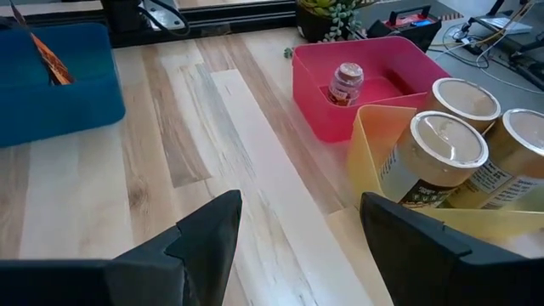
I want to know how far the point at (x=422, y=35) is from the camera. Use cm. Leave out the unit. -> 178.5
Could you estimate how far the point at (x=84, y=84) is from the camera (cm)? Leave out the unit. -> 28.5
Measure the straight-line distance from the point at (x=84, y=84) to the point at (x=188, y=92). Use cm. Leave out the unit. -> 12.9
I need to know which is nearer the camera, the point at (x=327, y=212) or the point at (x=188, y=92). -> point at (x=327, y=212)
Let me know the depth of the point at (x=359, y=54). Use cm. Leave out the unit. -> 40.8
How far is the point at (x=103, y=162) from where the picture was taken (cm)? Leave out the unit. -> 30.0
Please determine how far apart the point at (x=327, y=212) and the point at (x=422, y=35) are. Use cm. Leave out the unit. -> 193.7
